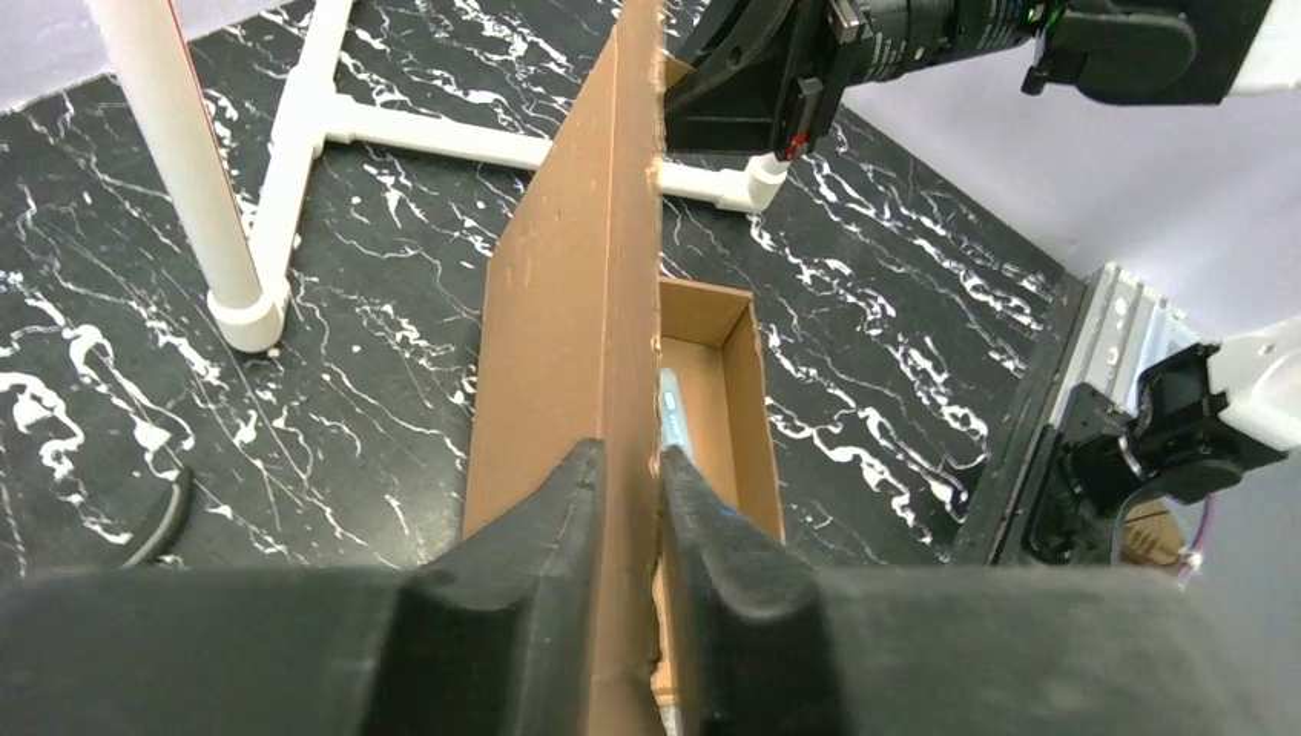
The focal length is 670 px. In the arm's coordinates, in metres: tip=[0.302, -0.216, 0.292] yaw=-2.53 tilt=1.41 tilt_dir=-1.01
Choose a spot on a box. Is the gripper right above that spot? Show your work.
Box: at (711, 348)
Spot straight below the gripper: (627, 453)
Error right in the image ~ 0.134 m
Error up in the image ~ 0.208 m
Image right, in the arm's axes = (cos(yaw), sin(yaw)) = (cos(-2.53), sin(-2.53)) = (-0.819, -0.574)
Image up, in the arm's axes = (-sin(yaw), cos(yaw)) = (0.574, -0.819)
Move = error right * image right + error up * image up = 0.134 * (-0.819, -0.574) + 0.208 * (0.574, -0.819) = (0.010, -0.247) m
Target = tip + move = (0.302, -0.216) + (0.010, -0.247) = (0.312, -0.463) m
Length of the move = sqrt(0.010**2 + (-0.247)**2) = 0.247 m
Lined up (within 0.02 m)? 0.247 >= 0.02, so no
